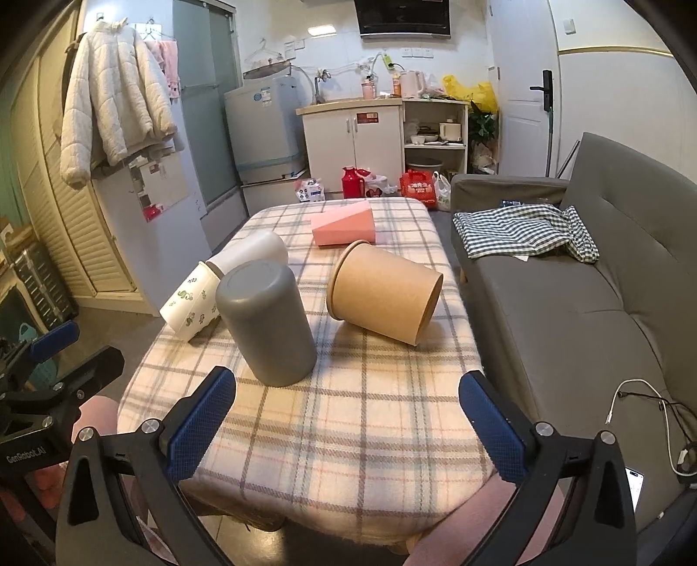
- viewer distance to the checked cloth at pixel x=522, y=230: 0.755 meters
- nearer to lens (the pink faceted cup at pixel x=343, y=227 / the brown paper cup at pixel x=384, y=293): The brown paper cup
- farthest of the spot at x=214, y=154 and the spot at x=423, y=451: The spot at x=214, y=154
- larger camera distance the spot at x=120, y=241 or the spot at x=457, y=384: The spot at x=120, y=241
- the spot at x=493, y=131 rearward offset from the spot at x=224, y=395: 1.473 meters
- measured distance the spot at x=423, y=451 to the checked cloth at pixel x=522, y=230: 0.855 meters
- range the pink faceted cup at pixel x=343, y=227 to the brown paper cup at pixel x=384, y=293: 0.205 meters
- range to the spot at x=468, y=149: 1.774 meters
